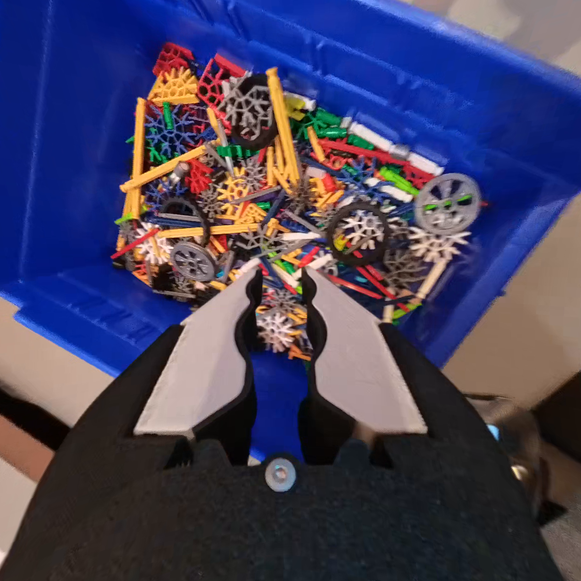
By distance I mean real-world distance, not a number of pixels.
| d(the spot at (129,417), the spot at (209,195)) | 7.4 in |
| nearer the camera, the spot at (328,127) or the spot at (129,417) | the spot at (129,417) |
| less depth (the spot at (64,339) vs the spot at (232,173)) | the spot at (64,339) |
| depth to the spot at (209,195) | 8.6 in |
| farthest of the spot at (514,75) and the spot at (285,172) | the spot at (285,172) |
